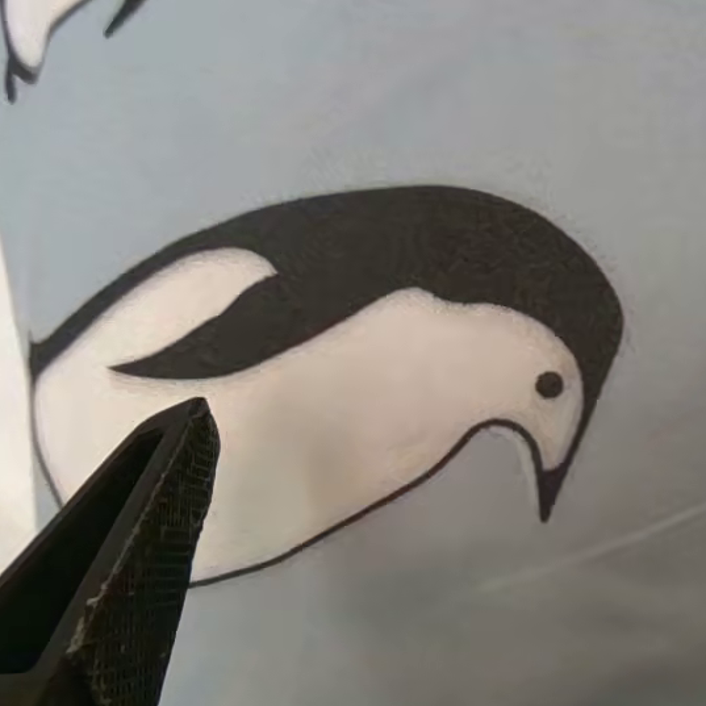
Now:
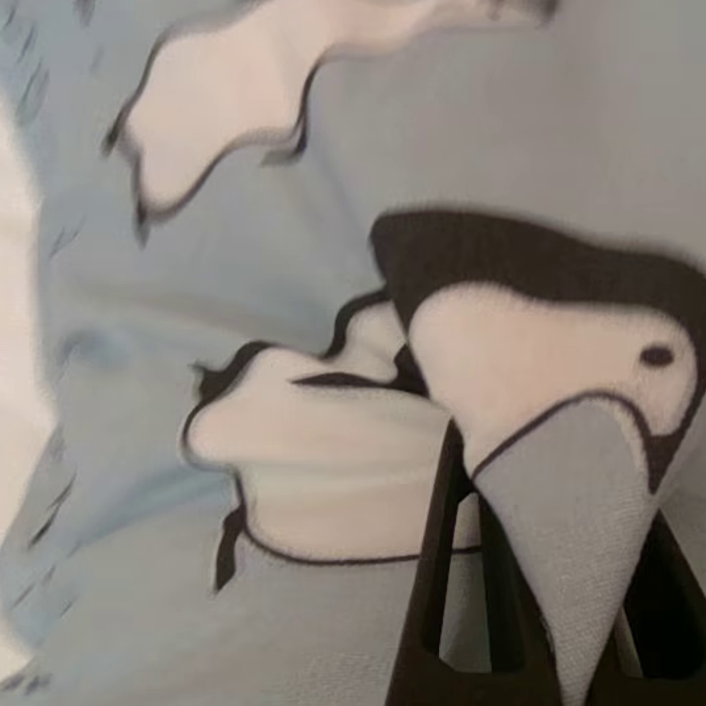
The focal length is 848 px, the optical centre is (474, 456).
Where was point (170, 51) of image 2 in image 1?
out of view
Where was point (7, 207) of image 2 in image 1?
out of view
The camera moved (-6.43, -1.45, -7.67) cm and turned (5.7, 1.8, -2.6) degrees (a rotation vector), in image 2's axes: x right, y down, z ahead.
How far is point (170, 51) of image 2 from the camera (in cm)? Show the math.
In image 1: out of view, so can't triangulate
Depth ≈ 22.7 cm
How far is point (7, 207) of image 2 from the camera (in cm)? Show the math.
In image 1: out of view, so can't triangulate
Depth ≈ 47.3 cm
